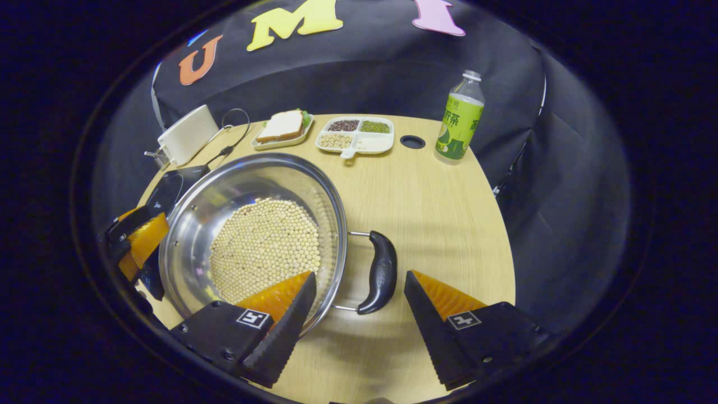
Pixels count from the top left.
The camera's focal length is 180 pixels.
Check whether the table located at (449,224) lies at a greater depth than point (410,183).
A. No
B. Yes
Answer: A.
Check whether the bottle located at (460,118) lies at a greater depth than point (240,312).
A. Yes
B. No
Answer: A.
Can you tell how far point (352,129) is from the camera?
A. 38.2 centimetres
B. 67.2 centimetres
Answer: A.
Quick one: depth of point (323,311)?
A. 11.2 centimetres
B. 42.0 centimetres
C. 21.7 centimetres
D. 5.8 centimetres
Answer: A.
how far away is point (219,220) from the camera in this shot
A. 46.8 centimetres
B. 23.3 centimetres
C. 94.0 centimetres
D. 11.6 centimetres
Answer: B.
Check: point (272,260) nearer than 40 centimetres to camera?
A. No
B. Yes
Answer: B.
